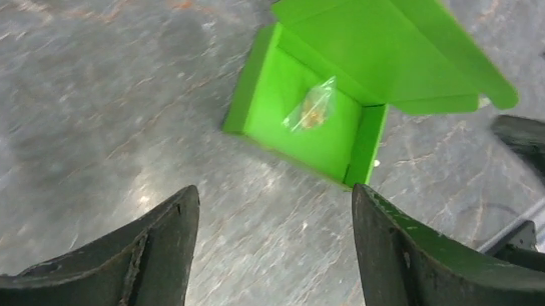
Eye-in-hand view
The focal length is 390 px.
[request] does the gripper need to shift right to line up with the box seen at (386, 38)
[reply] Yes.
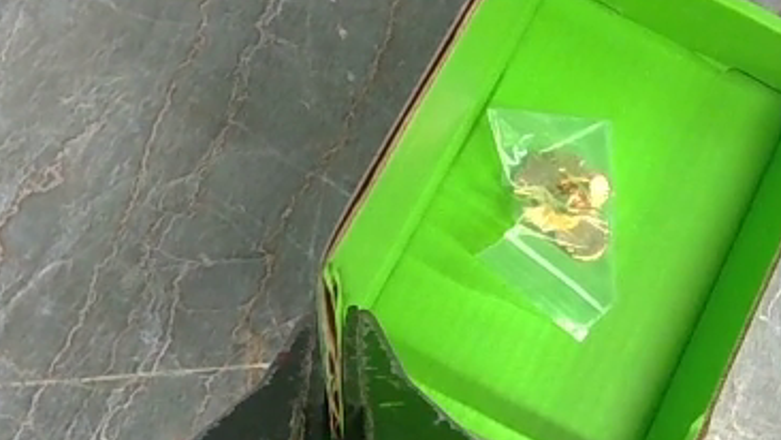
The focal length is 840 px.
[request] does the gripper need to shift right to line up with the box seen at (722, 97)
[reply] Yes.
